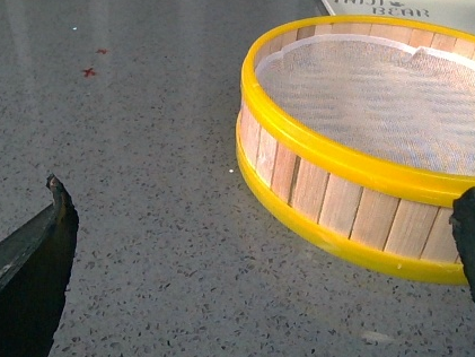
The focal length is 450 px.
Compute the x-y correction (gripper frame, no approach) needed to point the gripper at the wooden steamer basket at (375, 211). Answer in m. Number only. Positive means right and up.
[+0.067, -0.080]
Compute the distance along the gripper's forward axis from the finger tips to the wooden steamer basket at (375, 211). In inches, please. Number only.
3.5
